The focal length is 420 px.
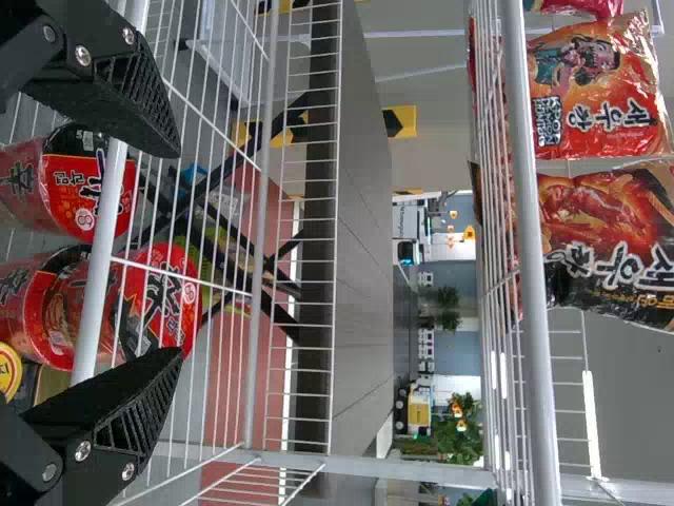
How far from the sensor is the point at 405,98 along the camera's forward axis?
5.469 feet

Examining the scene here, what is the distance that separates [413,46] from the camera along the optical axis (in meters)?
1.700

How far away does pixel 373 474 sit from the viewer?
443mm

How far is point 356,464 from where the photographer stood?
449 millimetres
